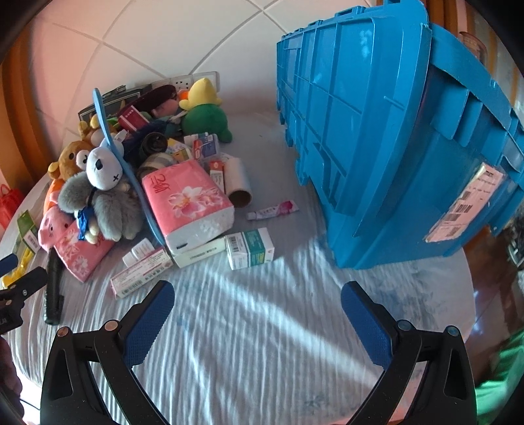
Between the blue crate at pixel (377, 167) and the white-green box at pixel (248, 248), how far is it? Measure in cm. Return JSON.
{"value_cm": 18}
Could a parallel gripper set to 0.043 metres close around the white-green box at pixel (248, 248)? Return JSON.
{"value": false}
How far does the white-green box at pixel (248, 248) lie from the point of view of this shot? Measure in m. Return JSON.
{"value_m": 0.25}
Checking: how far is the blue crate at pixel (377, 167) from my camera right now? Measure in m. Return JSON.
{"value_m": 0.12}
